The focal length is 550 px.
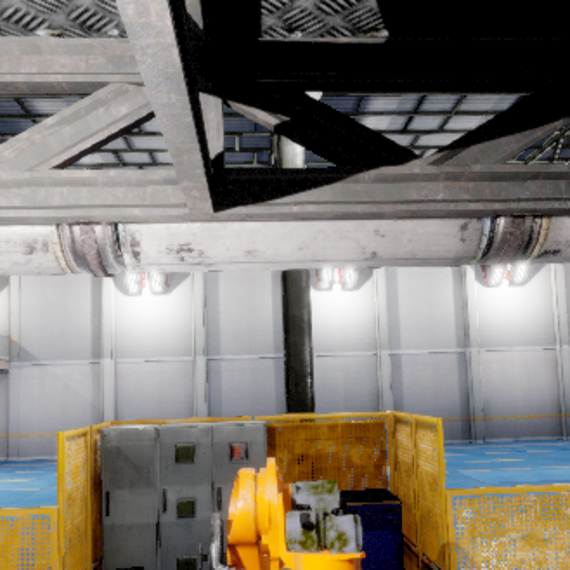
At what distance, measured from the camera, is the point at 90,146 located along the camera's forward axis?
250 cm

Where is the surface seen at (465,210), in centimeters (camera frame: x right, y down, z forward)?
(80, -32, 254)

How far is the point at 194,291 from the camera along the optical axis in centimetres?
2404

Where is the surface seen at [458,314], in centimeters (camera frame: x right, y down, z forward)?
(772, 143, 2479)

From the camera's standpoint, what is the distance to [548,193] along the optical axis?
2.60 metres

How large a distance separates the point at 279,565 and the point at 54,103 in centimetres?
1302

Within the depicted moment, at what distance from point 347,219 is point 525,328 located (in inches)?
972

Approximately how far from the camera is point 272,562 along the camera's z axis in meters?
2.11

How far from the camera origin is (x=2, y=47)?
255cm

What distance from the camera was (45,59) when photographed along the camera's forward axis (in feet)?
8.45

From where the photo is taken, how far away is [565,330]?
24709 mm

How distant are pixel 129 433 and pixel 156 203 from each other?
505 cm

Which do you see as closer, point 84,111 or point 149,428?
point 84,111

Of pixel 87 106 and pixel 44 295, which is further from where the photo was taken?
pixel 44 295

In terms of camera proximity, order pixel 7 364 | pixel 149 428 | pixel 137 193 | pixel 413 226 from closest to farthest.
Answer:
pixel 137 193 < pixel 413 226 < pixel 149 428 < pixel 7 364

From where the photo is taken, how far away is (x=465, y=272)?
24.9 metres

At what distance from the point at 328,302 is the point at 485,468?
10337 mm

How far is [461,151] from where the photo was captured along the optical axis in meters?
2.62

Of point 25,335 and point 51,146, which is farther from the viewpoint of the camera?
point 25,335

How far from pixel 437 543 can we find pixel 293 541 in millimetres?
4618

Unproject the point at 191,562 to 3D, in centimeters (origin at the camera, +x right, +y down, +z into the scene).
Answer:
(-116, 344, 651)

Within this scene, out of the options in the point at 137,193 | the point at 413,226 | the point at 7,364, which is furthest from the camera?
the point at 7,364

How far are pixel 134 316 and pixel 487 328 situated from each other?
15603mm
